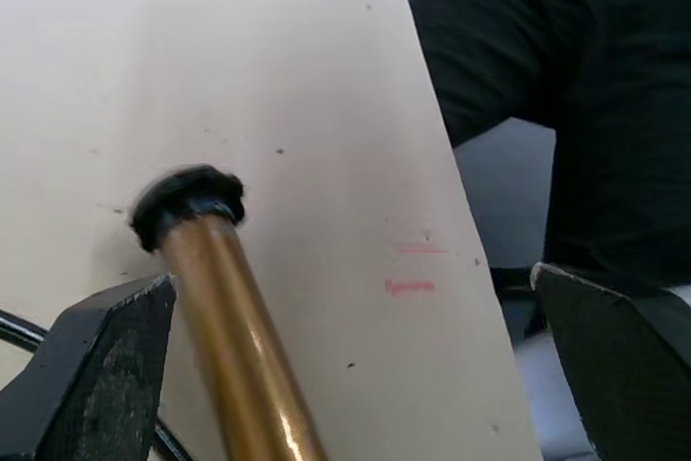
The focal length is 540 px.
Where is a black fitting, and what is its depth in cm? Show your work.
Location: (195, 192)
Edge pixels: (130, 222), (242, 186)
Size in the image = √((242 − 130)² + (222 − 186)²) = 118 px
Physical size ≈ 4.4 cm
Depth = focal length × physical size ÷ size in the image = 540 × 4.4 ÷ 118 = 20.1 cm
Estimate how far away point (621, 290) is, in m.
0.080
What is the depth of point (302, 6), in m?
0.339
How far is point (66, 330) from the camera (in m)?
0.072
